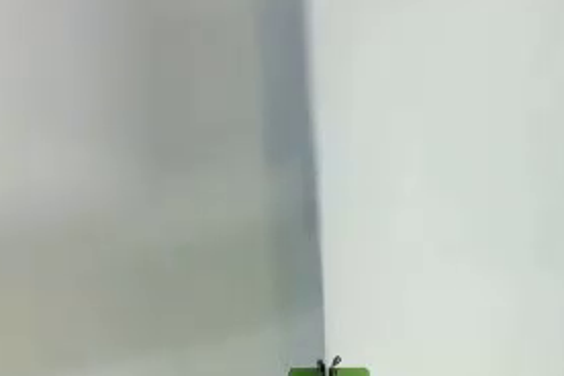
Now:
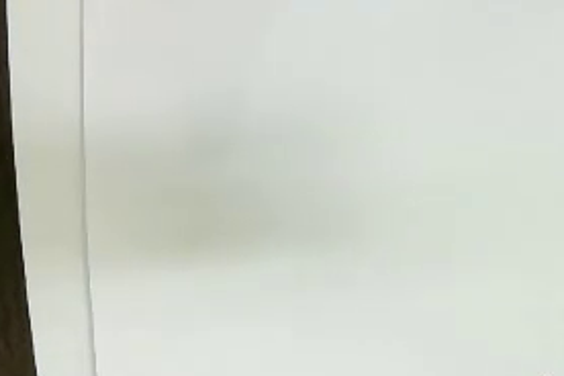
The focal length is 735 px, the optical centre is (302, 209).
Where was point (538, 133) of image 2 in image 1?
[379, 156]
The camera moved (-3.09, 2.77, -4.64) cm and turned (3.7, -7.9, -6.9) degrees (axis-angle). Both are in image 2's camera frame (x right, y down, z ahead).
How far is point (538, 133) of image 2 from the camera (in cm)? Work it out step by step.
Match in image 1: (379, 156)
Lens distortion: too large to triangulate
Depth ≈ 23.6 cm
